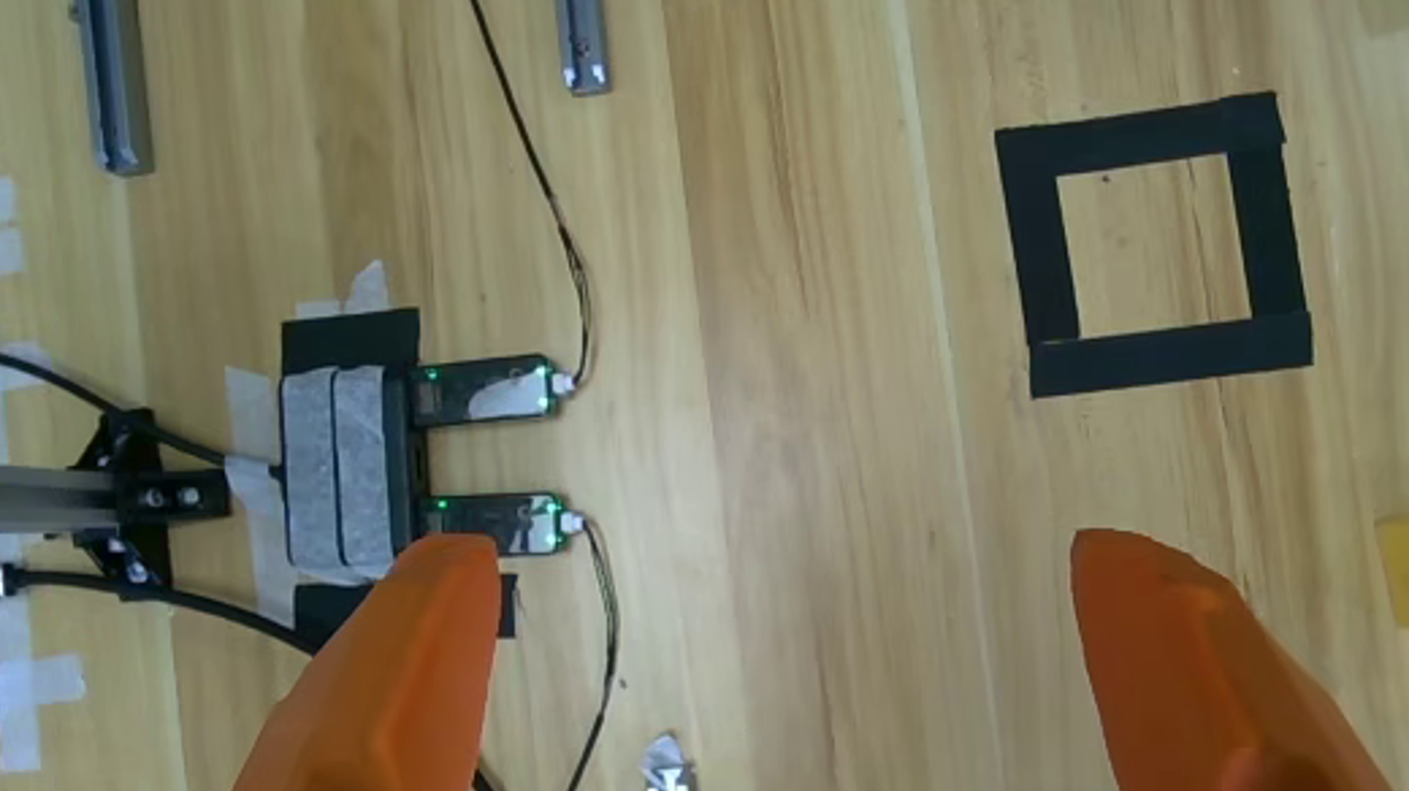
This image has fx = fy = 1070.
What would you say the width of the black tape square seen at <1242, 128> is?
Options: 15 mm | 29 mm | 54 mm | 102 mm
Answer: 102 mm
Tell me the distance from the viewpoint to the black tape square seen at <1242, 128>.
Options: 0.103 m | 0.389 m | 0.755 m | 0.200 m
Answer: 0.389 m
